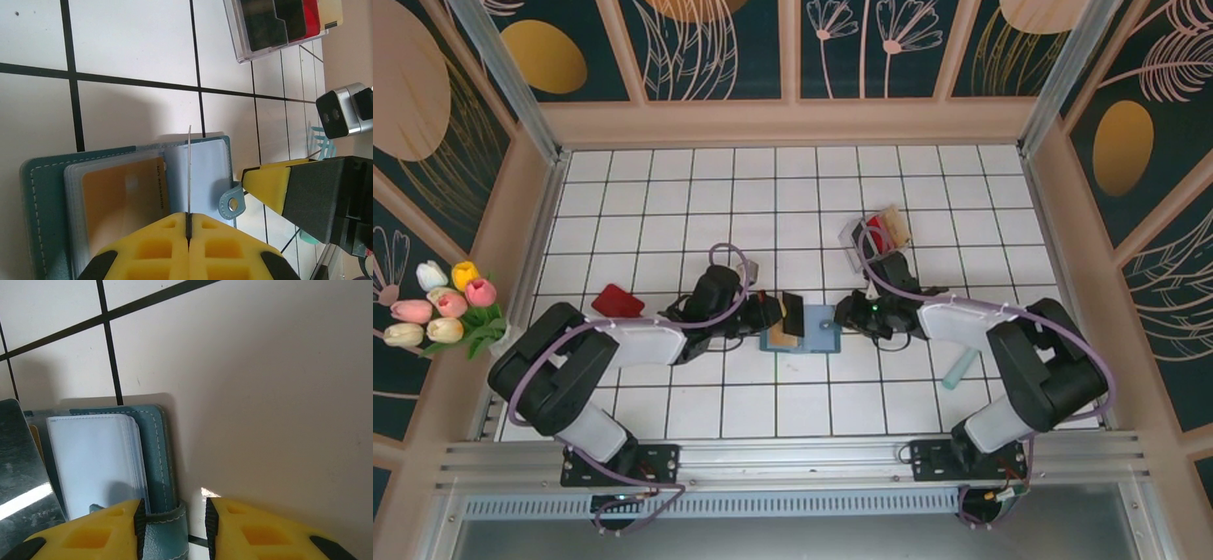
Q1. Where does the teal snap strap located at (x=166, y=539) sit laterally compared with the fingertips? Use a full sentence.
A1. Measured sideways from the fingers, the position of the teal snap strap located at (x=166, y=539) is 0.4 cm left.

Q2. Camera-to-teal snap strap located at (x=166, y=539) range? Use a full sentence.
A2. In camera coordinates, the teal snap strap located at (x=166, y=539) has a depth of 9.8 cm.

